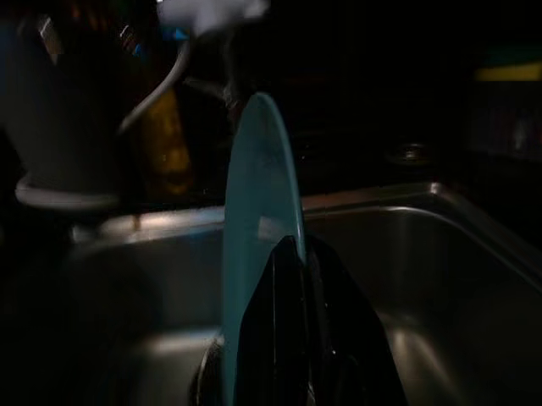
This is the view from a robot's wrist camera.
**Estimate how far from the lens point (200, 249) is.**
17.2 in

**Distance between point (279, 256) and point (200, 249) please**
14.4 in

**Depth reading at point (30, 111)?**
15.1 in

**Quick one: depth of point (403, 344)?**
17.1 in

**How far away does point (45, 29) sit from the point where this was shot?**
14.3 in

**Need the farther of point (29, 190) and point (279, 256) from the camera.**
Point (29, 190)

